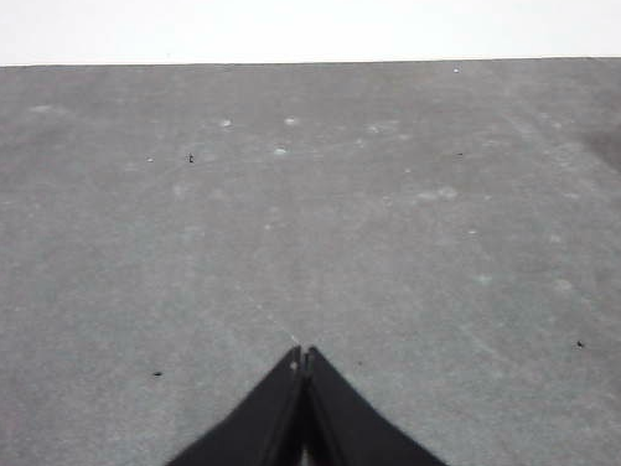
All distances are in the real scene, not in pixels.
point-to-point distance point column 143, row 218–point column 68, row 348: 0.129m
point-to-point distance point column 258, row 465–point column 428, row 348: 0.223m
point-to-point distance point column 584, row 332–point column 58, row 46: 0.639m
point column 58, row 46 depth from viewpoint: 0.672m
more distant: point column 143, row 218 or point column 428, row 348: Point column 143, row 218
